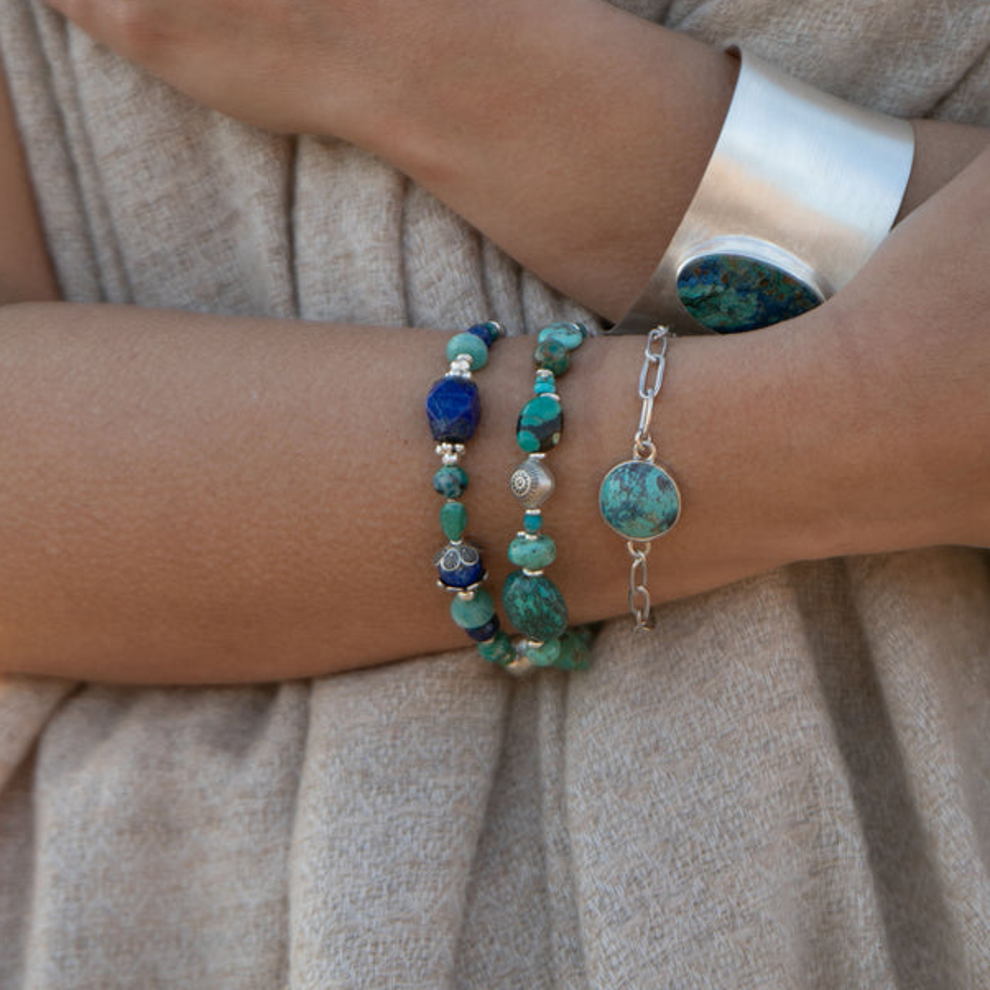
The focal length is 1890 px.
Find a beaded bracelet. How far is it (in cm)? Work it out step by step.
Pixel: (530, 543)
Endpoints: (536, 663), (551, 326)
Apparent span = sqrt((551 - 536)**2 + (663 - 326)**2) = 337 px
Actual span ~ 6.3 cm
Depth = focal length * actual span / apparent span = 1890 * 6.3 / 337 = 35.3 cm
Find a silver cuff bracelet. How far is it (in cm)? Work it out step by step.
Pixel: (778, 209)
Endpoints: (640, 334), (867, 111)
Apparent span = sqrt((867 - 640)**2 + (334 - 111)**2) = 318 px
Actual span ~ 6.1 cm
Depth = focal length * actual span / apparent span = 1890 * 6.1 / 318 = 36.3 cm
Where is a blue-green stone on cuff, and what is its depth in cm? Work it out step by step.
Pixel: (740, 293)
Endpoints: (676, 285), (821, 301)
Apparent span = sqrt((821 - 676)**2 + (301 - 285)**2) = 146 px
Actual span ~ 2.8 cm
Depth = focal length * actual span / apparent span = 1890 * 2.8 / 146 = 36.2 cm
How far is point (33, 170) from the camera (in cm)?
41.2
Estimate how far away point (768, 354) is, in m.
0.34
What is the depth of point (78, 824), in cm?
38.1
